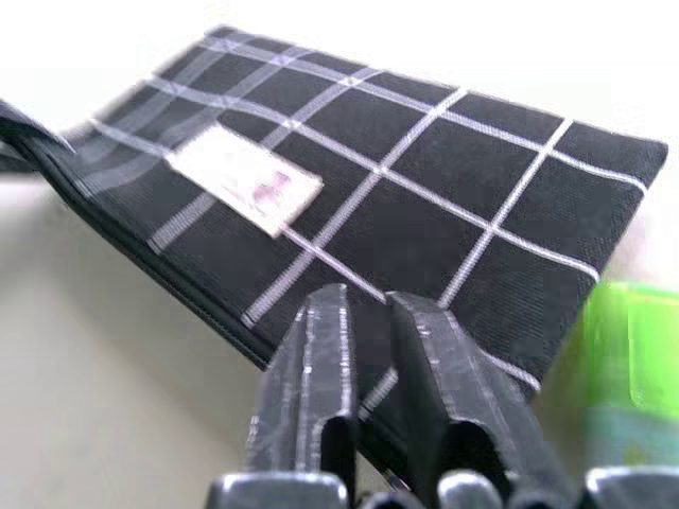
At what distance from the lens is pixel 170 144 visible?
193 millimetres

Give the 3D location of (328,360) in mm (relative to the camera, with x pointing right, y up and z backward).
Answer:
(-1, -17, -66)

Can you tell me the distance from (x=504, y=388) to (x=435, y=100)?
0.144 metres

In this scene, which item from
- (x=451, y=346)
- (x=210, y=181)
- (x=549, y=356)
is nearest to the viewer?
(x=451, y=346)

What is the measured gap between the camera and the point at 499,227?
0.140 metres

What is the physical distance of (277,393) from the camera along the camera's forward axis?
61 mm

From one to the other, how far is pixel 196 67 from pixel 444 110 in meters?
0.144

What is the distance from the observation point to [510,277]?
0.131 m

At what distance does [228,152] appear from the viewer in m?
0.182

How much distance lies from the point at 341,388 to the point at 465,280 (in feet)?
0.270

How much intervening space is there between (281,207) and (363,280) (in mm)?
46

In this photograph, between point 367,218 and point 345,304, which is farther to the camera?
point 367,218

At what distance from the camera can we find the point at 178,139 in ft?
0.637

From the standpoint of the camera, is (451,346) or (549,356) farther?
(549,356)

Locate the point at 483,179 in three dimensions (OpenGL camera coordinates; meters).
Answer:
(0.054, 0.027, -0.151)

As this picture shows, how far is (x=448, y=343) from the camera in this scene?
7.1 cm

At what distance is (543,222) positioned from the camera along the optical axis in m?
0.139

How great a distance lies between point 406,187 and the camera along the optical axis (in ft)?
0.509

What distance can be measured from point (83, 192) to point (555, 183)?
0.611ft

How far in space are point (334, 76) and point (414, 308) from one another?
6.00 inches

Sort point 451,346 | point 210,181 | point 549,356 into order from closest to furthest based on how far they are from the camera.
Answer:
point 451,346, point 549,356, point 210,181

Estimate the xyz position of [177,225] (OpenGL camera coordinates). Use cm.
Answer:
(-6.0, 1.1, -16.0)
